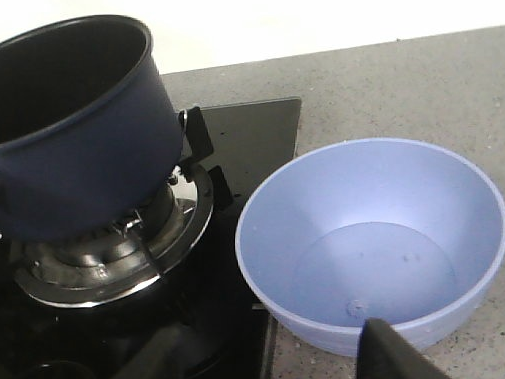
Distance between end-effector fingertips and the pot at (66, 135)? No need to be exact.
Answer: 9 in
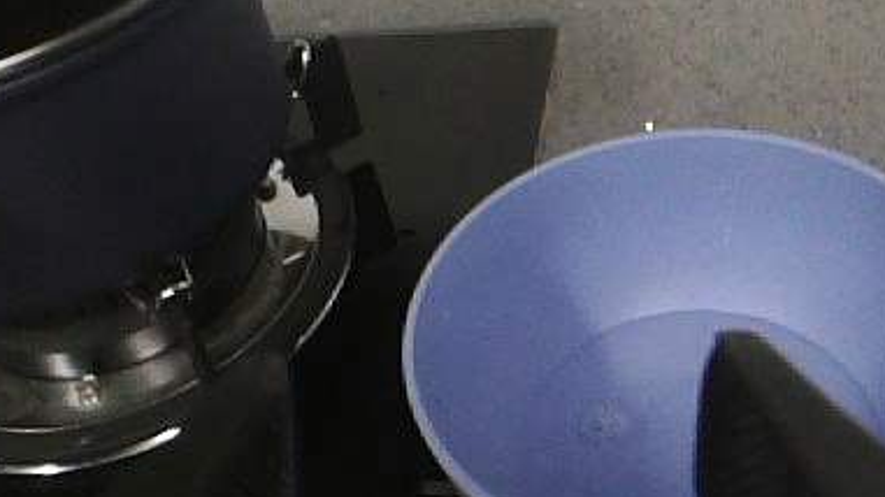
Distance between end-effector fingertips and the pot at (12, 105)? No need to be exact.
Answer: 9 in
